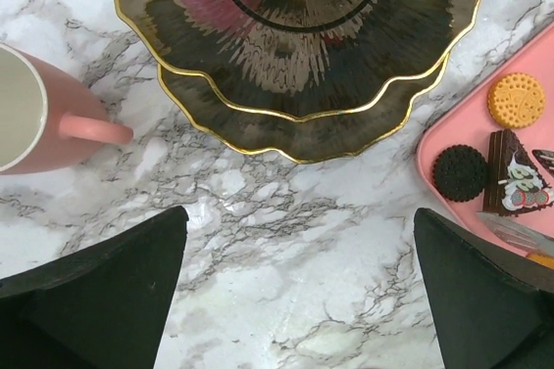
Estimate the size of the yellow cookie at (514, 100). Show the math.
Real size ≈ 4.9 cm
Edges: (488, 100), (544, 100)
Apparent size = 544 - 488 = 56 px
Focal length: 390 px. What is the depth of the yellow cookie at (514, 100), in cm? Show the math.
Distance from the camera = focal length * real size / apparent size = 390 * 4.9 / 56 = 34.1 cm
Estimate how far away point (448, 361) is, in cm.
11.3
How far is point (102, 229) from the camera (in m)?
0.330
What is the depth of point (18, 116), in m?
0.298
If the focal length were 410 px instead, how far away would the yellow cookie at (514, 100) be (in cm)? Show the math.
Distance from the camera = focal length * real size / apparent size = 410 * 4.9 / 56 = 35.9 cm
